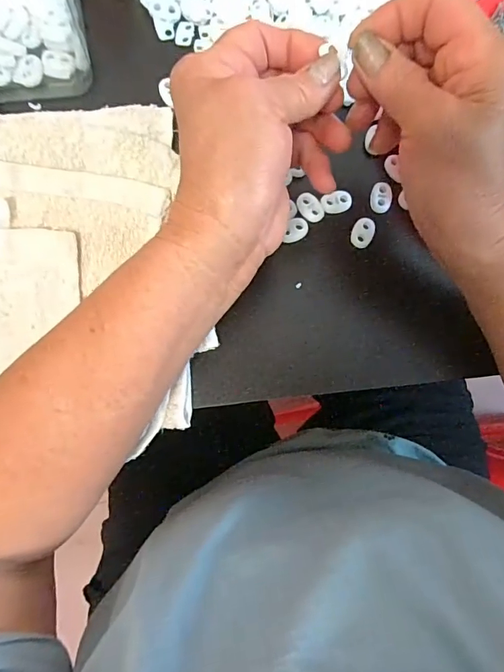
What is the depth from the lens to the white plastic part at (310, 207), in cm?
30.7
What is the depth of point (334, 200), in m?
0.307
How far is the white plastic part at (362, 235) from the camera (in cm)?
30.9
